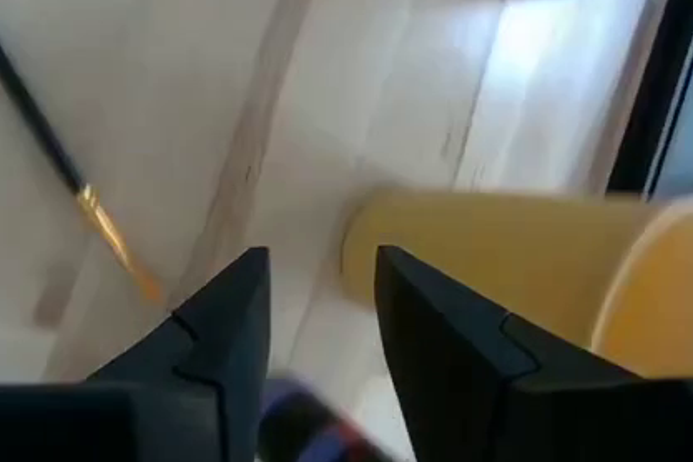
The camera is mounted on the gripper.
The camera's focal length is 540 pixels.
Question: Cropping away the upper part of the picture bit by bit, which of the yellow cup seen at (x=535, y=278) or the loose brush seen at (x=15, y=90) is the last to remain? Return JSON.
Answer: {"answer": "the yellow cup"}

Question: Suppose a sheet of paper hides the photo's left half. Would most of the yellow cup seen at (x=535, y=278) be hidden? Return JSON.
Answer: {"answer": "no"}

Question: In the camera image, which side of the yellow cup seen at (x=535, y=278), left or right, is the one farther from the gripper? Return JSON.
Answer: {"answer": "right"}

